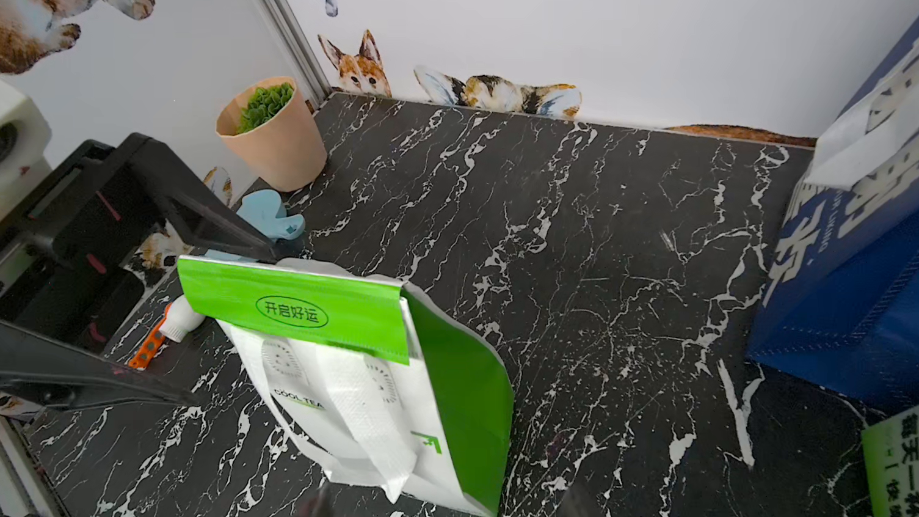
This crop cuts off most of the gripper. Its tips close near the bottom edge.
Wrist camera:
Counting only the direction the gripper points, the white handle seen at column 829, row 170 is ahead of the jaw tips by 19.7 centimetres.
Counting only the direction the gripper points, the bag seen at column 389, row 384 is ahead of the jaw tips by 7.9 centimetres.
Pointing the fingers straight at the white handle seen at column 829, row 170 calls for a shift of 23.8 centimetres right and 2.7 centimetres up.
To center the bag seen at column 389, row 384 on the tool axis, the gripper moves 2.7 centimetres left and 3.4 centimetres down.
